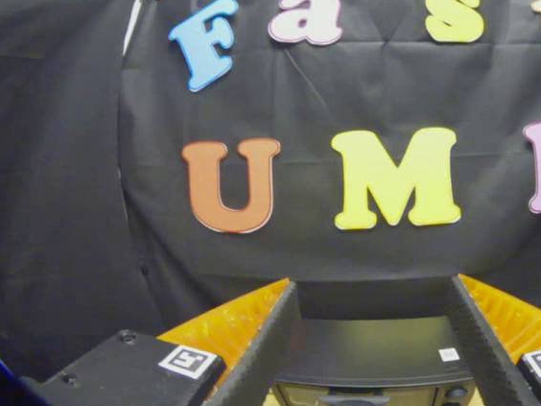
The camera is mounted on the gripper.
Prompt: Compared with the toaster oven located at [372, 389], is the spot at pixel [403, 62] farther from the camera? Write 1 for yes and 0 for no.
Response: 1

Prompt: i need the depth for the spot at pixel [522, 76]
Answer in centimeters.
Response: Close to 64.8 centimeters.

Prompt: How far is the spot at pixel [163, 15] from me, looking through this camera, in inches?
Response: It's 41.2 inches away.

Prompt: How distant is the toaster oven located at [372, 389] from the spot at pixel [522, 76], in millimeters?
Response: 1022 millimeters

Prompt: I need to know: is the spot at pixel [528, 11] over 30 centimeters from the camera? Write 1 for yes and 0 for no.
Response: 1

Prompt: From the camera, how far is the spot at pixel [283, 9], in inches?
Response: The camera is 35.0 inches from the spot at pixel [283, 9].

